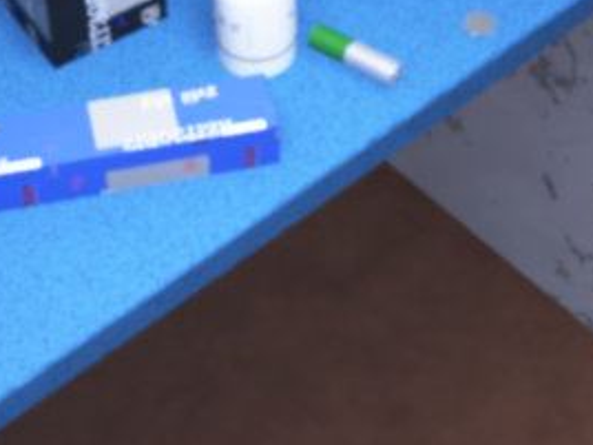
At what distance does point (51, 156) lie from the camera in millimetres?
1361

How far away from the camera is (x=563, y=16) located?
4.896 feet

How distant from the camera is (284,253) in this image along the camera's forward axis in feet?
8.409

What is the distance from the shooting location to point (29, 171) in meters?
1.359

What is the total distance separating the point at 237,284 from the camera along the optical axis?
2.536 meters

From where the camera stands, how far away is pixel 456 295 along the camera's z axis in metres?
2.522

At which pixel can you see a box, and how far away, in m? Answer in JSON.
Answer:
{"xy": [127, 142], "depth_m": 1.367}
